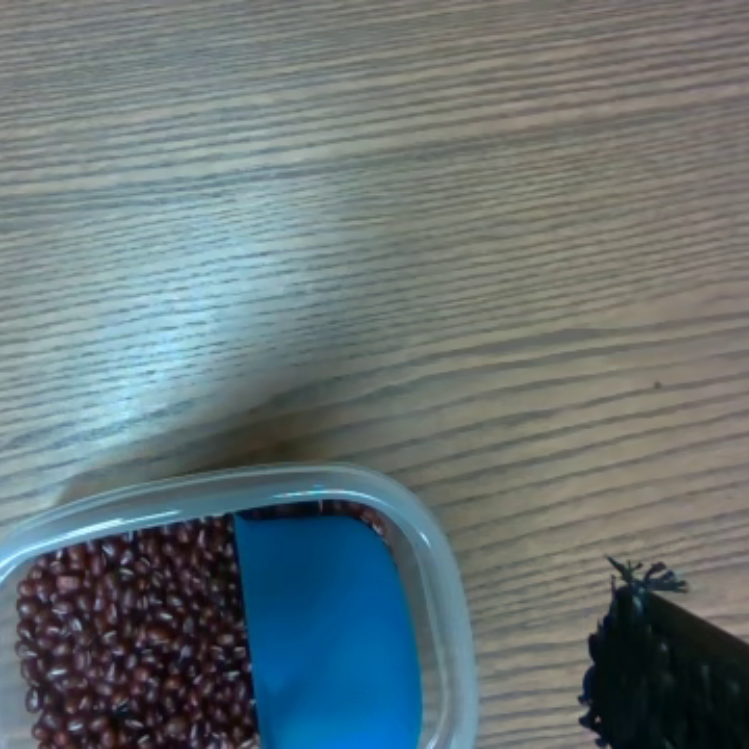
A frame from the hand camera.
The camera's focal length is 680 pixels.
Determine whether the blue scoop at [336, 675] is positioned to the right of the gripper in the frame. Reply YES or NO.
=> YES
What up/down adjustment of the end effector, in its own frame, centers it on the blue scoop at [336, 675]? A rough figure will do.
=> 8 cm down
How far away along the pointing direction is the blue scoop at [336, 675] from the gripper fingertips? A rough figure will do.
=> 6 cm
